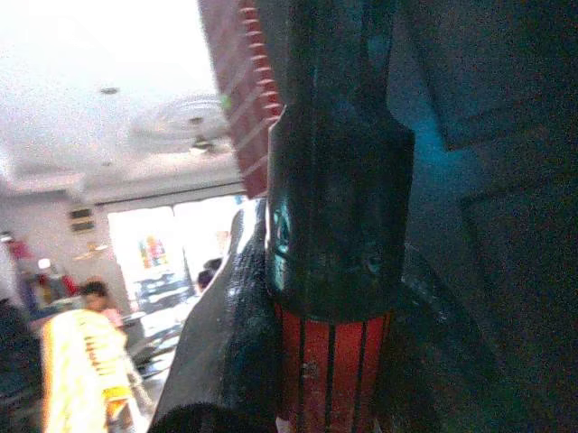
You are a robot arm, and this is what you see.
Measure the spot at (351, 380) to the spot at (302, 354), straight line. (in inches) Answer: ~0.4 inches
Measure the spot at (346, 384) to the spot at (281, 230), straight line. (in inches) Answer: ~1.2 inches
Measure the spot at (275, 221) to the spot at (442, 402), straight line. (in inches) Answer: ~1.5 inches
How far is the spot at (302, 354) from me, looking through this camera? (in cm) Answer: ~6.4 centimetres
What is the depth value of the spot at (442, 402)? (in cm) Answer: ~5.3 centimetres
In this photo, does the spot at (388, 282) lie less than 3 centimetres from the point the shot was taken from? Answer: no
